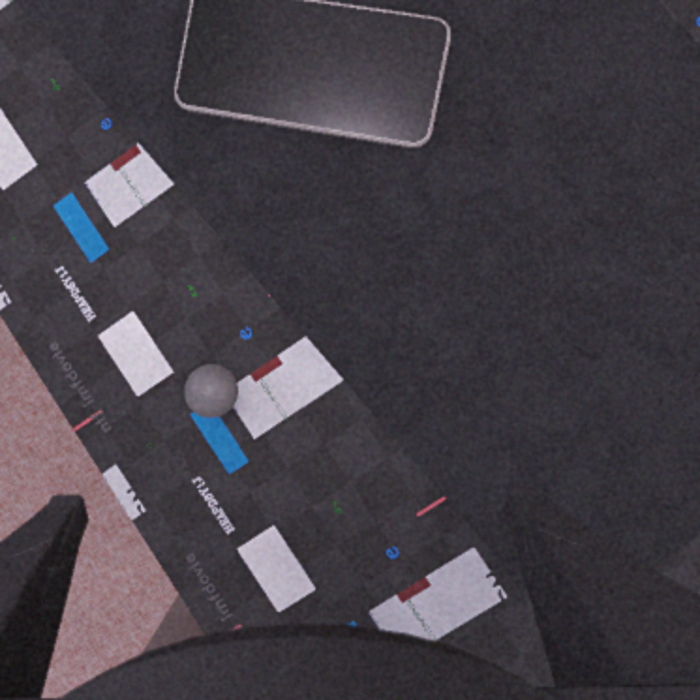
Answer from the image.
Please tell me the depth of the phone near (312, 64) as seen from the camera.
0.336 m.

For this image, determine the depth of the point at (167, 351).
0.366 m.

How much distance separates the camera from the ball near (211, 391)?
0.337 m.

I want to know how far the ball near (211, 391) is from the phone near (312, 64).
0.193 m.

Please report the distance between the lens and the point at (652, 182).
0.346 m.

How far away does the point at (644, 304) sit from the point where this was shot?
0.353 m.

